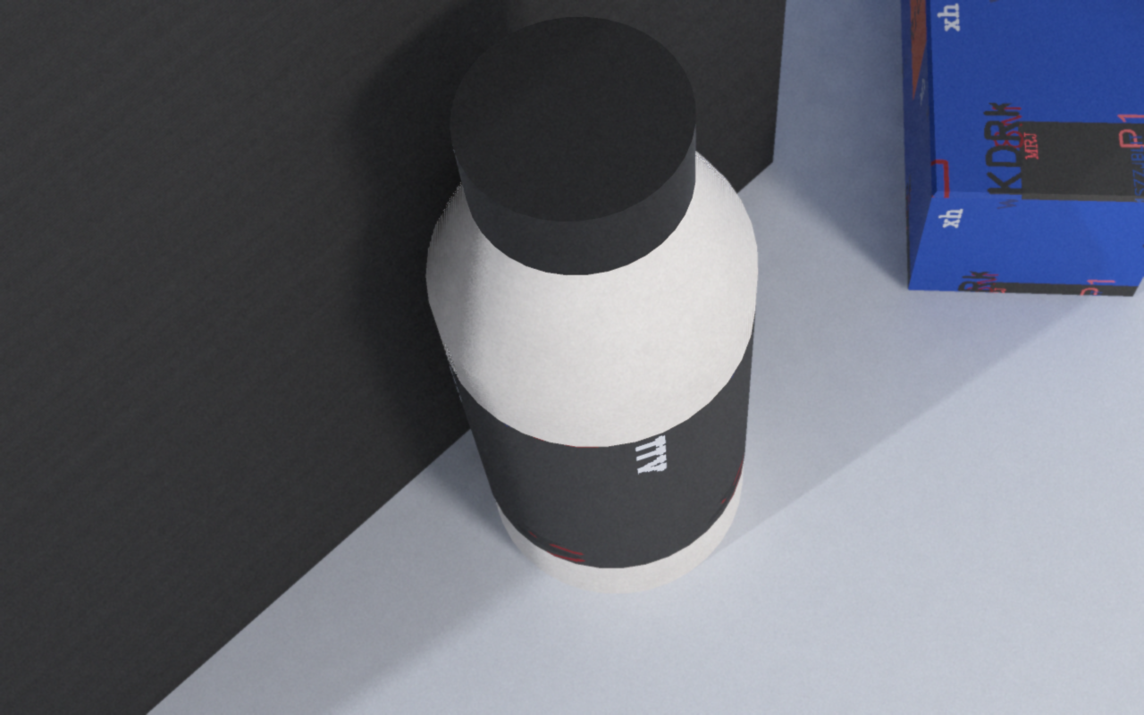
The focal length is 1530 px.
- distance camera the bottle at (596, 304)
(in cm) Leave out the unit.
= 19.5
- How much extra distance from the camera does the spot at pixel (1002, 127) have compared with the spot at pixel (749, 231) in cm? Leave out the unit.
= 6.0
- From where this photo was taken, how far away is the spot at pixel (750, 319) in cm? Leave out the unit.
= 21.7
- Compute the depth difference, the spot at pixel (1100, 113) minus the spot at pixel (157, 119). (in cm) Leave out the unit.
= 10.1
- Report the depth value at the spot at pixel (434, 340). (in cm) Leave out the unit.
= 26.1
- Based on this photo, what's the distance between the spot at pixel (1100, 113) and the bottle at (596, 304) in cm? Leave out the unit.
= 12.8
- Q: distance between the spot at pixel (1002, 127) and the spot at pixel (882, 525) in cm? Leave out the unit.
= 7.6
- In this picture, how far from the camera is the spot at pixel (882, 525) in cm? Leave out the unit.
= 28.2
